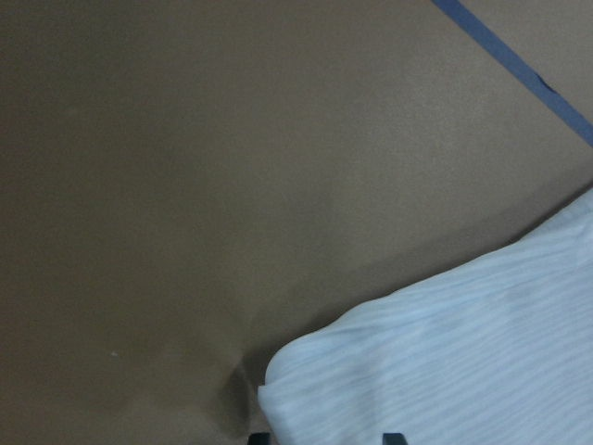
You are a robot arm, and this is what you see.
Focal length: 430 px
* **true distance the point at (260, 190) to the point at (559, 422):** 19 centimetres
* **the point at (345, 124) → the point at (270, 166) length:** 4 centimetres
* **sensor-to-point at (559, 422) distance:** 21 centimetres
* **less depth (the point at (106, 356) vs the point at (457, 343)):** The point at (106, 356)
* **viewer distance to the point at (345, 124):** 18 centimetres
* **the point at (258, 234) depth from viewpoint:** 17 centimetres
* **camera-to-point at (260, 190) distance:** 17 centimetres
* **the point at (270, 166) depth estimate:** 17 centimetres
